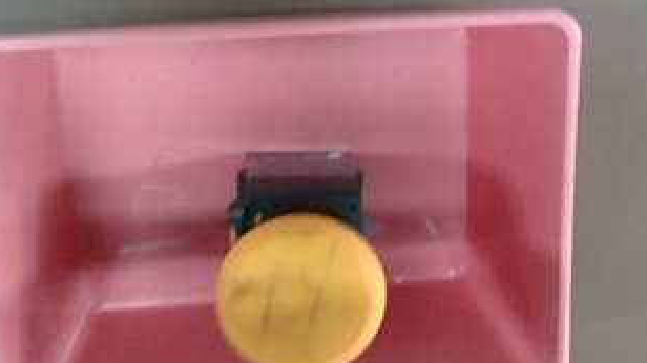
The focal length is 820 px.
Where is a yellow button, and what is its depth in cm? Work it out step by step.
Location: (301, 282)
Edges: (217, 295), (385, 295)
Apparent size = 385 − 217 = 168 px
True size ≈ 3.8 cm
Depth = focal length × true size / apparent size = 820 × 3.8 / 168 = 18.5 cm
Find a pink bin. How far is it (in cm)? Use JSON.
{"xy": [99, 145], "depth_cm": 24.9}
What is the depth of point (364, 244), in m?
0.188
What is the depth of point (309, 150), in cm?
26.2
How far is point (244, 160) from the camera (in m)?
0.255
